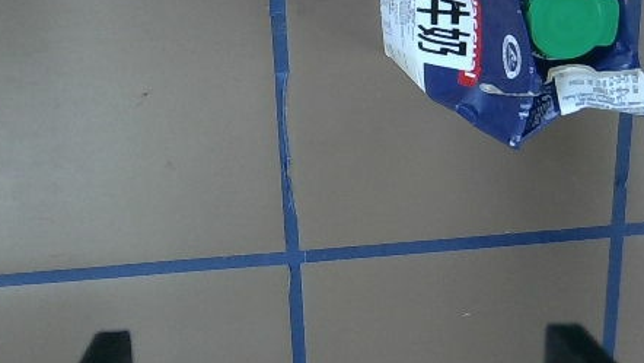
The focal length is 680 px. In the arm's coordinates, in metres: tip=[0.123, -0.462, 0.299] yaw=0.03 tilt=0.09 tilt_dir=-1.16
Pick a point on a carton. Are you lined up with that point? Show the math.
Carton: at (501, 26)
Spot straight below the gripper: (286, 95)
Offset right in the image: about 0.082 m
Offset up in the image: about 0.061 m
Image right, in the arm's axes = (cos(yaw), sin(yaw)) = (cos(0.03), sin(0.03)) = (1.000, 0.030)
Image up, in the arm's axes = (-sin(yaw), cos(yaw)) = (-0.030, 1.000)
Move = offset right * image right + offset up * image up = 0.082 * (1.000, 0.030) + 0.061 * (-0.030, 1.000) = (0.080, 0.063) m
New position = tip + move = (0.123, -0.462) + (0.080, 0.063) = (0.203, -0.399) m
Length of the move = sqrt(0.080^2 + 0.063^2) = 0.102 m
Lined up (within 0.02 m)? 0.102 >= 0.02, so no
